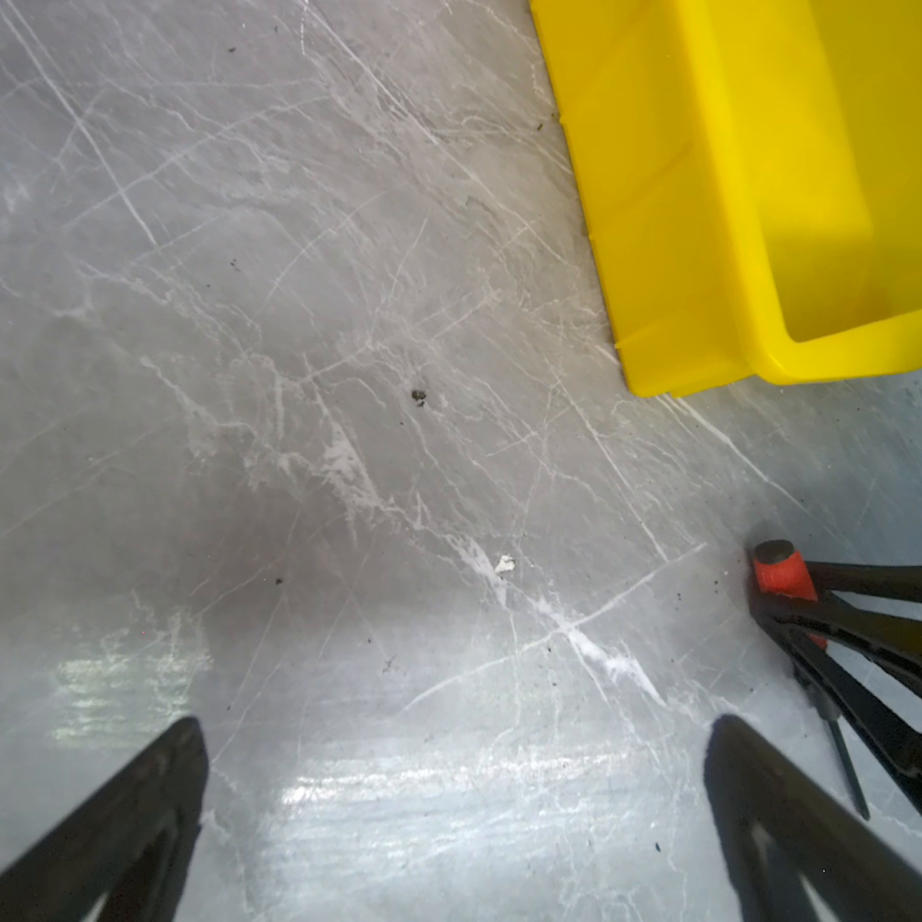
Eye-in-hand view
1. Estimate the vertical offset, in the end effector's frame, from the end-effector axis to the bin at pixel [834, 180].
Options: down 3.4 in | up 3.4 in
up 3.4 in
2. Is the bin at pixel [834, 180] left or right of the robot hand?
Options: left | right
right
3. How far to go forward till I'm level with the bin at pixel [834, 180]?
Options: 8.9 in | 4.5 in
8.9 in
